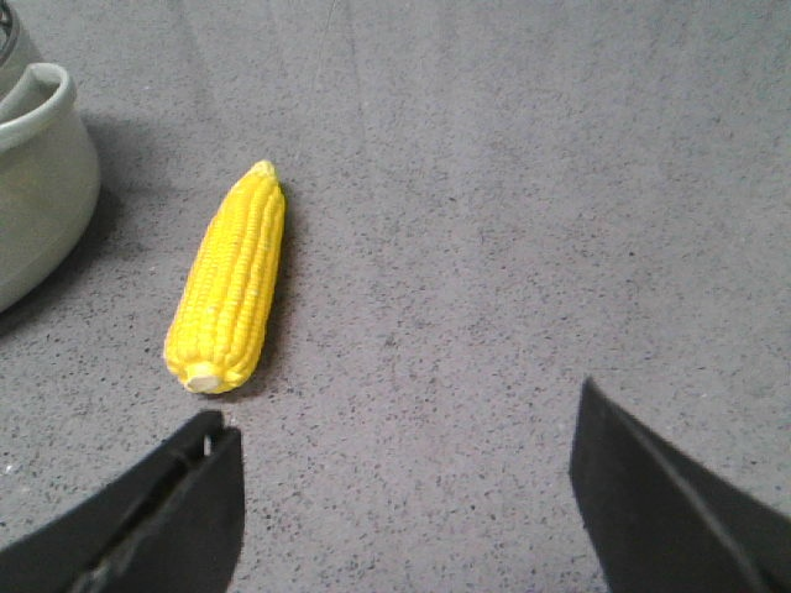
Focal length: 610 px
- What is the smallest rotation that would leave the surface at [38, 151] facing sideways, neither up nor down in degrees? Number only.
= 6
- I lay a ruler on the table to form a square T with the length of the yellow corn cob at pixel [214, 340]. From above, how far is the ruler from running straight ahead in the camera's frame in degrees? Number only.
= 87
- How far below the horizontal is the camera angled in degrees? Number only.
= 50
